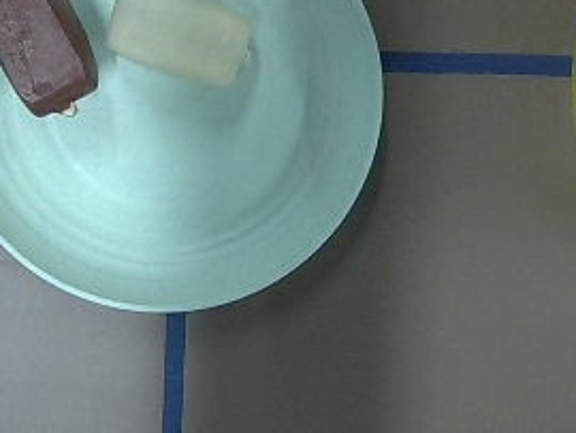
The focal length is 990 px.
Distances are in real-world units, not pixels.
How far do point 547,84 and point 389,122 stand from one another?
3.02 inches

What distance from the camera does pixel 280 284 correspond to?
49.5cm

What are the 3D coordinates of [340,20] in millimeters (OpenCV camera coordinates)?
(24, -90, 450)

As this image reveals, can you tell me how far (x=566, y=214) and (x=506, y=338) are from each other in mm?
68

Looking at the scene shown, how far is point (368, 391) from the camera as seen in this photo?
0.514 meters

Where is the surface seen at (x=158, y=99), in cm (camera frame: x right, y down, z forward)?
(-6.1, -5.5, 46.1)

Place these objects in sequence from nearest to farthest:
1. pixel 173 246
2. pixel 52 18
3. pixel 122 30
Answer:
pixel 52 18
pixel 122 30
pixel 173 246

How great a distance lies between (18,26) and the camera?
40.5 cm

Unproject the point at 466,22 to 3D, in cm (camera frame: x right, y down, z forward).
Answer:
(8.4, -9.2, 47.3)

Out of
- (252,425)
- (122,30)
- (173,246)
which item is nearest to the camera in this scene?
(122,30)

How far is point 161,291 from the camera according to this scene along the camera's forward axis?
47.2cm

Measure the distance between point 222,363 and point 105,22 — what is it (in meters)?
0.179

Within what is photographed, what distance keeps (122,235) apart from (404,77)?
0.155 metres

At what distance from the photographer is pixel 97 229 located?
1.549 feet

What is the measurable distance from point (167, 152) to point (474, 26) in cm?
15.7

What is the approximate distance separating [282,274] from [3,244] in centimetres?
13.1

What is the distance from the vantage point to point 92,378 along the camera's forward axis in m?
0.496

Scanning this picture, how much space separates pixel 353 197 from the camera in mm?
463

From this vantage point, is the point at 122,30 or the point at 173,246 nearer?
the point at 122,30

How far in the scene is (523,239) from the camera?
1.650 ft

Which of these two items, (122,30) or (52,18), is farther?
(122,30)

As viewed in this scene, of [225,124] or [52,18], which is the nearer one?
[52,18]

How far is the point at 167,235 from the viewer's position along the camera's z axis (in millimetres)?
478
